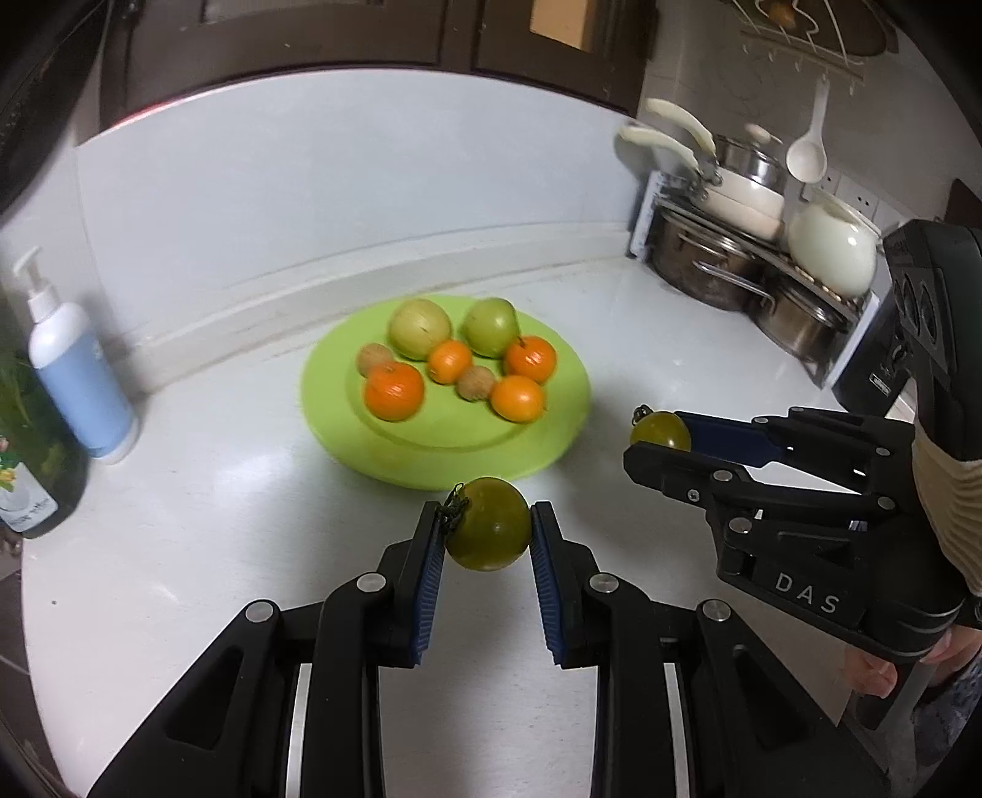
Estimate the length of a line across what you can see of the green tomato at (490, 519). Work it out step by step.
Real size ≈ 2.9 cm
Opposite edges: (482, 571), (498, 479)
Apparent size = sqrt((498 - 482)^2 + (571 - 479)^2) = 93 px
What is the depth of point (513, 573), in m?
0.197
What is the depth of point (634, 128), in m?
0.384
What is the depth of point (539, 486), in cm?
24.0
